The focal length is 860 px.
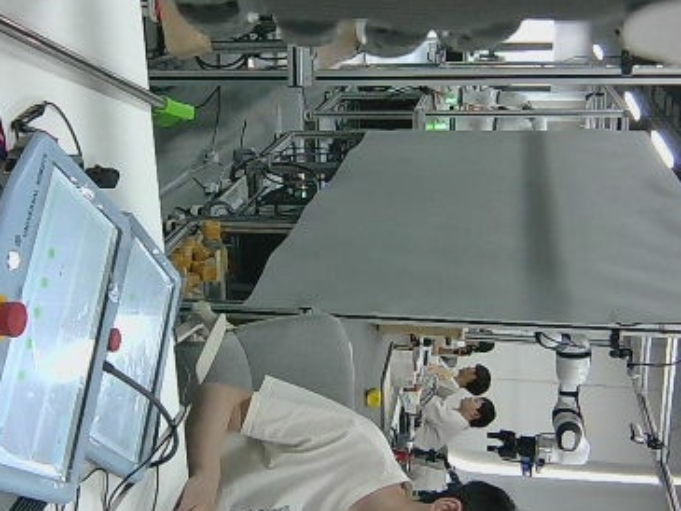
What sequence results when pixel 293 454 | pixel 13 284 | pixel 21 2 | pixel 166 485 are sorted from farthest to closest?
pixel 293 454 > pixel 166 485 > pixel 21 2 > pixel 13 284

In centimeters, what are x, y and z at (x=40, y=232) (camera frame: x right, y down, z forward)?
(-26.0, -2.0, 73.9)

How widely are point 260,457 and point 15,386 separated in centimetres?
92.0

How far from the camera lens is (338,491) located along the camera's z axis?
1.542 m

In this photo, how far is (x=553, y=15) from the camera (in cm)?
10.3

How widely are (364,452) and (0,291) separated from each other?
39.61 inches

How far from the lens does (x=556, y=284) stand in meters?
2.083

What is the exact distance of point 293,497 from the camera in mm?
1539

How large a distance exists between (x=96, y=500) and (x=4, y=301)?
17.94 inches

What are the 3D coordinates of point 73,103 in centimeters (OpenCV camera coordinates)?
(-30.3, -17.3, 96.6)

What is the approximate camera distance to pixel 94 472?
1.033 m

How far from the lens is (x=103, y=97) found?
105.0 centimetres

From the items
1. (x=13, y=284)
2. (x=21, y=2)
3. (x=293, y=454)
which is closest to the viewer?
(x=13, y=284)

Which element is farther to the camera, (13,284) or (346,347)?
(346,347)

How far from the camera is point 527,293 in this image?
6.706 feet

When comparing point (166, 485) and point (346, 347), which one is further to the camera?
point (346, 347)

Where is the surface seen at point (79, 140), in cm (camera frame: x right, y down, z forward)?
(-30.2, -13.3, 98.4)

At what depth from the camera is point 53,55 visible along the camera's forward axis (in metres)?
0.904

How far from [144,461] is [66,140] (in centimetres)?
40.3

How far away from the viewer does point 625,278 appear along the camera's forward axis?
2.089 meters

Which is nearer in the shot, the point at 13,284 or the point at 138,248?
the point at 13,284

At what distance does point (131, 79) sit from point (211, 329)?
666 millimetres

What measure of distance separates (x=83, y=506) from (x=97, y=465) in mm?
93
